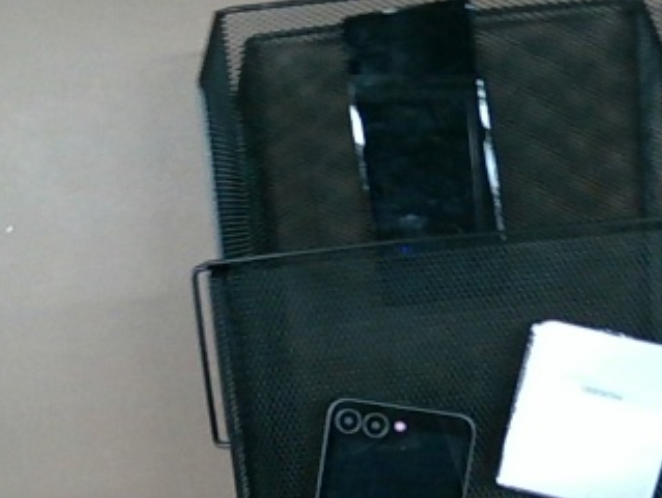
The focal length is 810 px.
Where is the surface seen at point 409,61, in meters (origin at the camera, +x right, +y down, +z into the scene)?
(0.045, -0.103, 0.458)

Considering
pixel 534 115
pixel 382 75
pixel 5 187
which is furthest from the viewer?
pixel 5 187

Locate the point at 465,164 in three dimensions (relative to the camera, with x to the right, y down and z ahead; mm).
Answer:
(77, -47, 458)

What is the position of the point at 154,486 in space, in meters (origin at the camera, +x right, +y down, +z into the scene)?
(-0.118, 0.160, 0.533)

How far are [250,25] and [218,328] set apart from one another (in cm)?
17.8

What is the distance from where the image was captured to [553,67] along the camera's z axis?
0.502 meters

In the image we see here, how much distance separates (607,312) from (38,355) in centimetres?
36.8

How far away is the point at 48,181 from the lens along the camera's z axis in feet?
1.752

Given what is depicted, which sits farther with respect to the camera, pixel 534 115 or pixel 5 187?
pixel 5 187

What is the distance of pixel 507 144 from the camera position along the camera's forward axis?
506 mm

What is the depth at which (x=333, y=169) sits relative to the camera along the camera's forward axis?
516 millimetres

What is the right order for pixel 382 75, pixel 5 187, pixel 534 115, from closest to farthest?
pixel 382 75, pixel 534 115, pixel 5 187

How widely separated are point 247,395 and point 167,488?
0.557ft

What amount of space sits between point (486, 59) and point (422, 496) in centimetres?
27.4

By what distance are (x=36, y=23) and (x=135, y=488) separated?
305 millimetres

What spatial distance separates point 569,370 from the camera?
36.6 cm

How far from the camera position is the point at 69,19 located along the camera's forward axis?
0.530 m

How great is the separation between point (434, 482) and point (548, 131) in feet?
0.790

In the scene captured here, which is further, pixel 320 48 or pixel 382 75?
pixel 320 48

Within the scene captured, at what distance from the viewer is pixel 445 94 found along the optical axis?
45.7 centimetres

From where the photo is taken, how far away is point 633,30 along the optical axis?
495 millimetres

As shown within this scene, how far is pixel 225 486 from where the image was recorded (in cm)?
52.8
